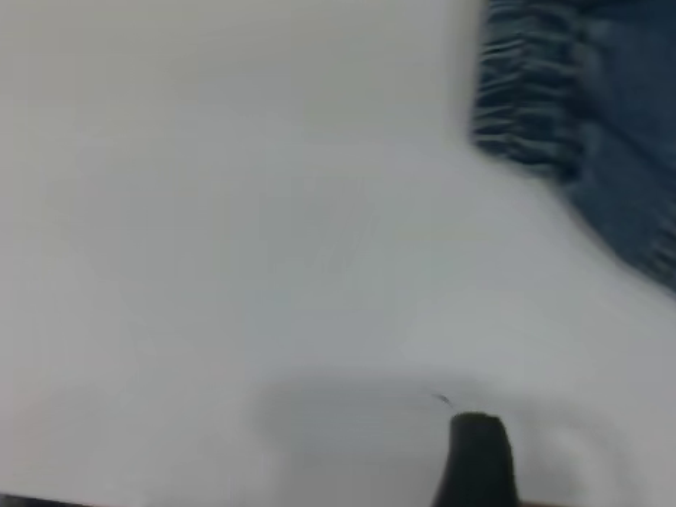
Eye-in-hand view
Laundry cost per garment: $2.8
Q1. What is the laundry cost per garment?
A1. The laundry cost is $2.8 per garment.

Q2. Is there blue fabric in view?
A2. Yes, there is blue fabric at the upper right.

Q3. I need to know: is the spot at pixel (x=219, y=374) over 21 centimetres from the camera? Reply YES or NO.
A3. YES

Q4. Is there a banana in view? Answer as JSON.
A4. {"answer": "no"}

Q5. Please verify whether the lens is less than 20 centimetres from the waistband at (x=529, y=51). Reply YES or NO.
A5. NO

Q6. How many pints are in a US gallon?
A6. There are 8 US pints in a US gallon.

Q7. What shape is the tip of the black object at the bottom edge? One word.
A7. Rounded

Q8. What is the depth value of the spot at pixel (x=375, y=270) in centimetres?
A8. Roughly 36.3 centimetres from the viewpoint.

